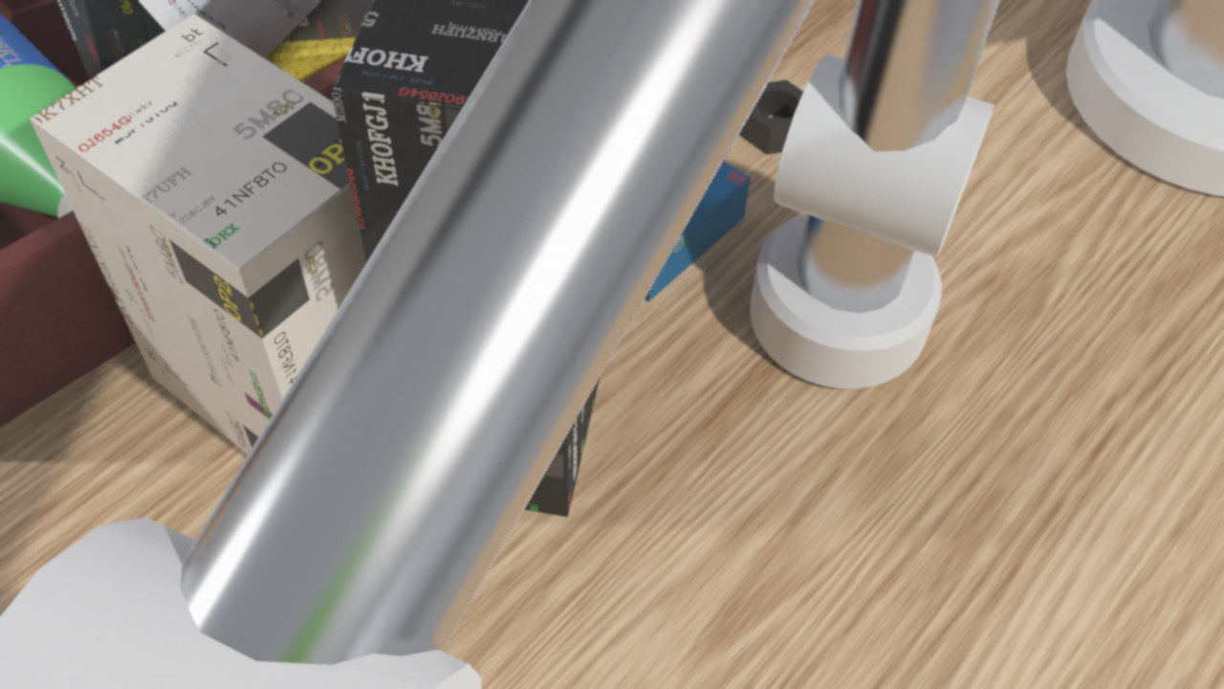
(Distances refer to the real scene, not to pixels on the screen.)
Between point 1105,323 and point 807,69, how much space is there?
7.92 inches

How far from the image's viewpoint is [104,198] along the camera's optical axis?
16.22 inches

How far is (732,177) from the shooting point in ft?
1.86

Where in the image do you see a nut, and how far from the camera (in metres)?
(770, 127), 0.602 metres

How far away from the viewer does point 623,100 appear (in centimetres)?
20.8

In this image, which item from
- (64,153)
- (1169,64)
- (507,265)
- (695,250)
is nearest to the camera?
(507,265)

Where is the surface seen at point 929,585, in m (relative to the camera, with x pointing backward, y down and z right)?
(-0.481, 0.092, 0.122)

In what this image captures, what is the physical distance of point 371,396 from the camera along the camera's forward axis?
198 millimetres

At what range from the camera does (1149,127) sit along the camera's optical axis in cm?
59.3

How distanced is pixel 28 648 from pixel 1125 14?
598 millimetres

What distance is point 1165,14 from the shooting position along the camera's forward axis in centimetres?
60.1

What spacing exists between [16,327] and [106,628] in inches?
13.29

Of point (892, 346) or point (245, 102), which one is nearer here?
point (245, 102)

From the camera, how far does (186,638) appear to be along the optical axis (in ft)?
0.62

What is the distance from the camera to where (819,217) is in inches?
19.02

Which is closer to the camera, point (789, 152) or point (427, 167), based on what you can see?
point (427, 167)

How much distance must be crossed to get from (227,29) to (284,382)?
7.94 inches

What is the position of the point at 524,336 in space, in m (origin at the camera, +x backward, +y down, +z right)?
(-0.202, -0.001, -0.014)
